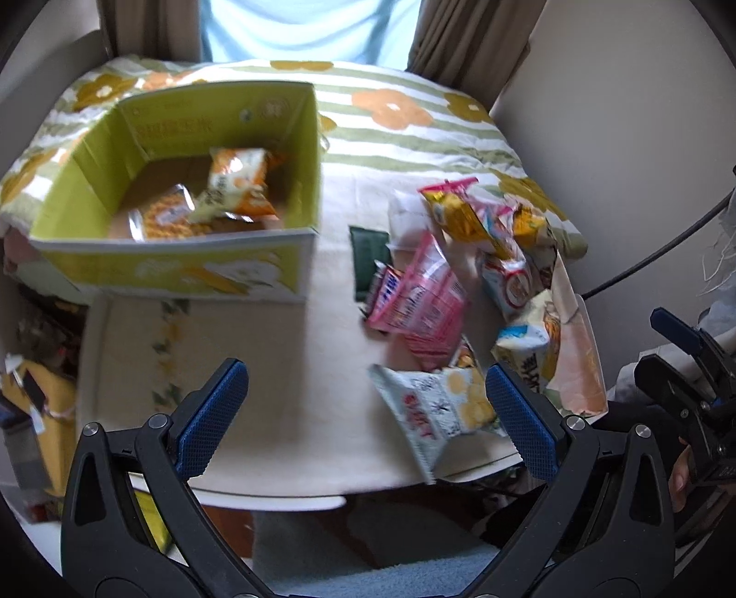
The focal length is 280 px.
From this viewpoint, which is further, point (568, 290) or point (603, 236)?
point (603, 236)

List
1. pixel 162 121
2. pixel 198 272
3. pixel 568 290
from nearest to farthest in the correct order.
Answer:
1. pixel 198 272
2. pixel 162 121
3. pixel 568 290

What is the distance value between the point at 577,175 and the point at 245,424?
1.170 meters

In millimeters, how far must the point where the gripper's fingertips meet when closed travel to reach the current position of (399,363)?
183

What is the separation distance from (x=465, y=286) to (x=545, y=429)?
0.324 metres

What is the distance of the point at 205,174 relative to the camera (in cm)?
34.8

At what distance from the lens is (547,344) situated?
26.3cm

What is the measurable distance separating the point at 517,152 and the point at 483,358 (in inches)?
47.45

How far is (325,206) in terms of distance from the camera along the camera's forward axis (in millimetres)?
386

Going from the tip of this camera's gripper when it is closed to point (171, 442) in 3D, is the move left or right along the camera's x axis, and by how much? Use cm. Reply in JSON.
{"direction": "left", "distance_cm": 5.7}

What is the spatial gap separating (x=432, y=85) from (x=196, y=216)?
4.294ft

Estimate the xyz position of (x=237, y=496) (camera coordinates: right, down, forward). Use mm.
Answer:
(-126, 204, 194)

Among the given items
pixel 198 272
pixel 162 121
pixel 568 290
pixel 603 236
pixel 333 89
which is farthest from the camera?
pixel 333 89

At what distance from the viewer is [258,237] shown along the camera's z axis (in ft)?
0.657

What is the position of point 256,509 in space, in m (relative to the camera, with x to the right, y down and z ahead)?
(-0.104, 0.211, 0.187)

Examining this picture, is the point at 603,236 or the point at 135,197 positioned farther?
the point at 603,236

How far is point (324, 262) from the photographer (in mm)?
350

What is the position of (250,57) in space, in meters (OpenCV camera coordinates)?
(-0.587, -1.138, 0.983)

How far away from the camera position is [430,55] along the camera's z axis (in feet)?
3.526

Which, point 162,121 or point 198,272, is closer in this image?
point 198,272

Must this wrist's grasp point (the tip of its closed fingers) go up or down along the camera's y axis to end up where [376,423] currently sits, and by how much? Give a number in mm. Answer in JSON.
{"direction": "down", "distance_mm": 107}

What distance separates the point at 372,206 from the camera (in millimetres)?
405

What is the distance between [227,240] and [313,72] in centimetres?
114.6

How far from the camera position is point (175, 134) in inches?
12.42

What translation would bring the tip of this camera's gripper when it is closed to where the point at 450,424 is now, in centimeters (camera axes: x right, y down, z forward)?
(7.0, 8.4, 8.2)

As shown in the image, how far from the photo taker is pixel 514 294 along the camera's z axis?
31.2cm

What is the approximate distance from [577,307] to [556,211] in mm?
514
